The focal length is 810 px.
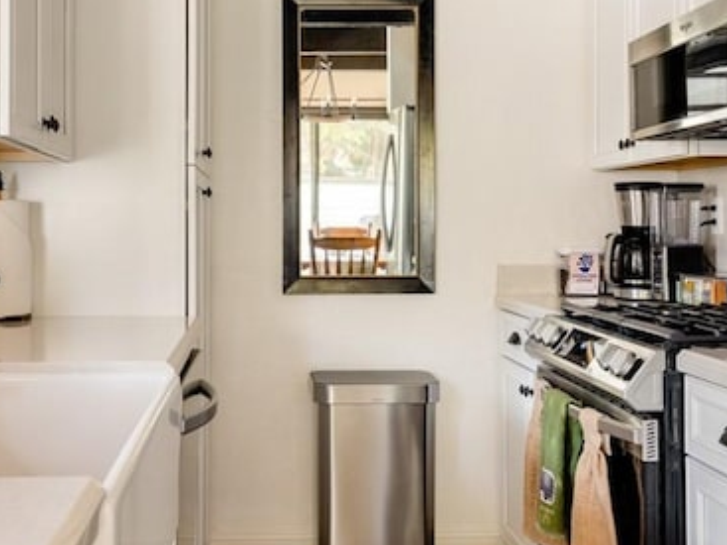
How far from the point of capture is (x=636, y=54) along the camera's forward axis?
249cm

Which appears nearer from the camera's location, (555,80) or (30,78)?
(30,78)

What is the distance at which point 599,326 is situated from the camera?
2219 mm

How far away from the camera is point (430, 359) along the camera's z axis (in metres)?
3.10

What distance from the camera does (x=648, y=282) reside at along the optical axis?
288cm

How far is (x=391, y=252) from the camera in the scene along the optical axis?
3079 mm

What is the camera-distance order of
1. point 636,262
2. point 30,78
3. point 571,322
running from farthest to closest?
point 636,262 → point 571,322 → point 30,78

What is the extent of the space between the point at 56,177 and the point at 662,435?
5.58 feet

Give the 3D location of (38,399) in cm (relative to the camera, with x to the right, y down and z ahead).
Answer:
(-59, 23, 142)

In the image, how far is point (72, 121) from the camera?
87.4 inches

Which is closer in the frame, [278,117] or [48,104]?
[48,104]

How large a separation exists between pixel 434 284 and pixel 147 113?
4.27 feet

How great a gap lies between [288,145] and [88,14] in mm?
939

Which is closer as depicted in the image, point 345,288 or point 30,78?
point 30,78

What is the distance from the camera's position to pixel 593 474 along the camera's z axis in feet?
6.61

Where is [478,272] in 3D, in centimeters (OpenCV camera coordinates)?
(43, 0, 312)

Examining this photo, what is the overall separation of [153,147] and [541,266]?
5.15ft

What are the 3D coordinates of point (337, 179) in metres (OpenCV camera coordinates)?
(-0.10, -0.35, 3.03)

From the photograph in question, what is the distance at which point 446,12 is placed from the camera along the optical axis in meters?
3.06

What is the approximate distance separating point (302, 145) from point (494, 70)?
0.79m

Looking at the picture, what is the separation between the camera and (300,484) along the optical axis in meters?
3.05

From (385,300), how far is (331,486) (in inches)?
28.1

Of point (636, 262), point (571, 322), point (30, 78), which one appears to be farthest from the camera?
point (636, 262)
